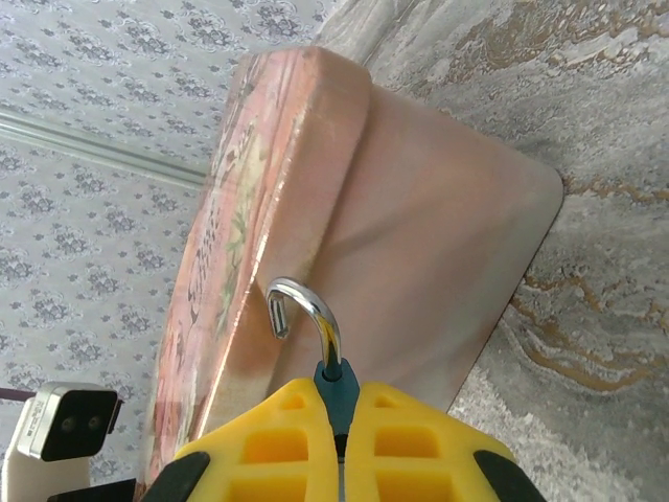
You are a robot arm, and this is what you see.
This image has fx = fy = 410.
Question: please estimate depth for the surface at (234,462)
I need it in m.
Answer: About 0.062 metres

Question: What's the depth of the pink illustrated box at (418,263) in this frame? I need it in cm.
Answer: About 11.2 centimetres

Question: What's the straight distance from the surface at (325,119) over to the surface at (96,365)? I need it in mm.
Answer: About 743 millimetres

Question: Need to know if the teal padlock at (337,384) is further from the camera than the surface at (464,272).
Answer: Nope

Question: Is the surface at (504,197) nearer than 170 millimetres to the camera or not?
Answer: Yep

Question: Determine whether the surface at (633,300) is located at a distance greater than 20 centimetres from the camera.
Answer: Nope

